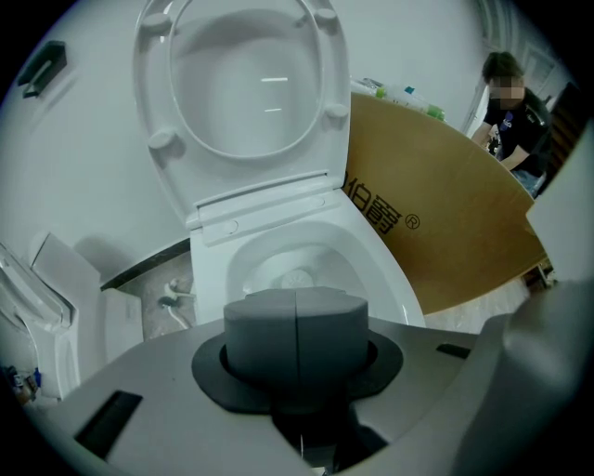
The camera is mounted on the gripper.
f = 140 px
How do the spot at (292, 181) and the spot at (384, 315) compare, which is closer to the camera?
spot at (384, 315)

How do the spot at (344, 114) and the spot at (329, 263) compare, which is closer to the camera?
spot at (344, 114)

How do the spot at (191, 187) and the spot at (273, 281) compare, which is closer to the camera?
spot at (191, 187)

